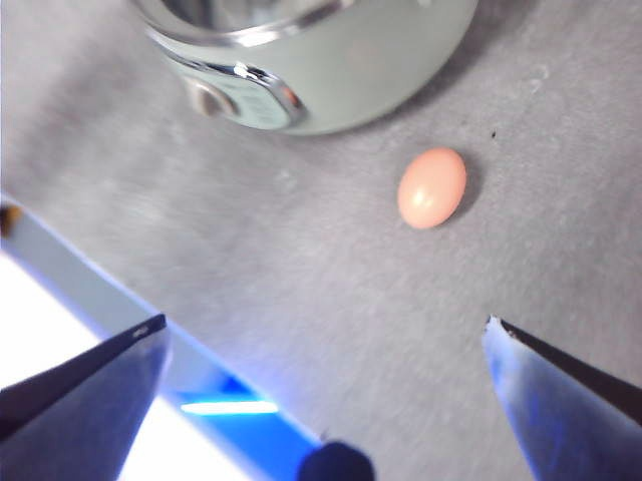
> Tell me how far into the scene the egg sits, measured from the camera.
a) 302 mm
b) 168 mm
a
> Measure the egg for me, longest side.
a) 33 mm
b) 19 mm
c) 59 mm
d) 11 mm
c
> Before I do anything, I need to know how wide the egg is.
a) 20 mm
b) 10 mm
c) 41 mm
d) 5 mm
c
